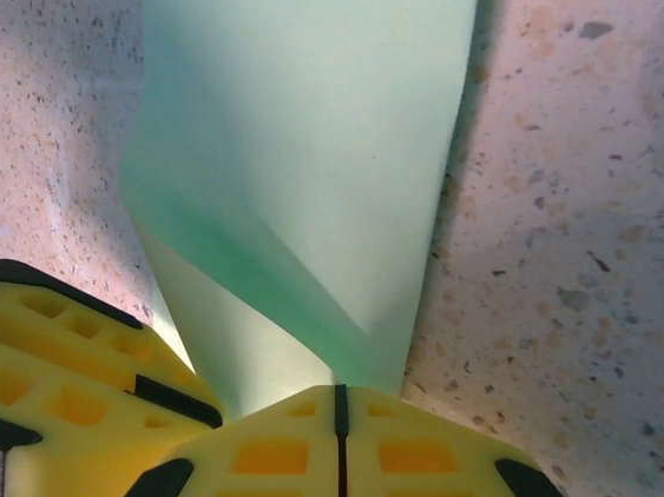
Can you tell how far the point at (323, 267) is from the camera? about 10.1 cm
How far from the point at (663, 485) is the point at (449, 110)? about 6.8 cm
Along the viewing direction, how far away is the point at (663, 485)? about 7.1 cm
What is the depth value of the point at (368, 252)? about 9.3 cm
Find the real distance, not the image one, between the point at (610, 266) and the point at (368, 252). about 4.2 cm
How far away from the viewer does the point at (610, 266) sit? about 6.8 cm
